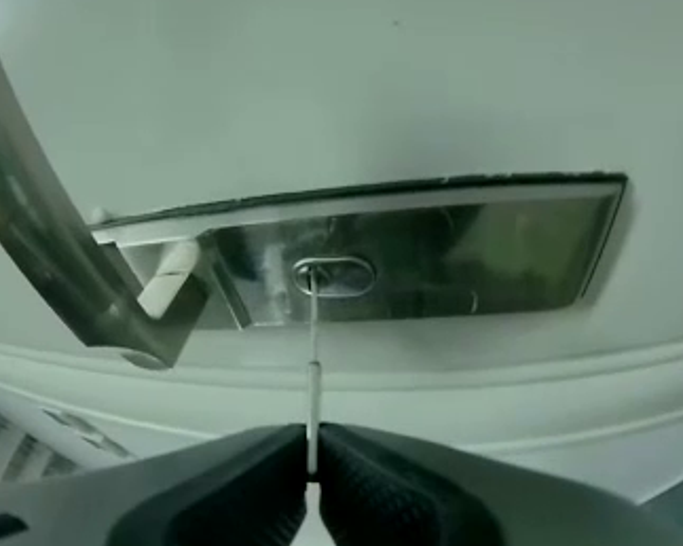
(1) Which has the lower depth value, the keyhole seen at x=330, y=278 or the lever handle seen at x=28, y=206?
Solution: The lever handle.
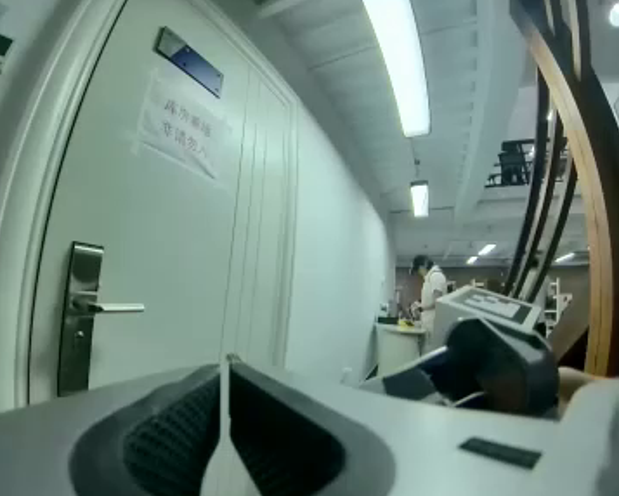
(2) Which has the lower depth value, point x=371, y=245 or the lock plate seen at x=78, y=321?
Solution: The lock plate seen at x=78, y=321.
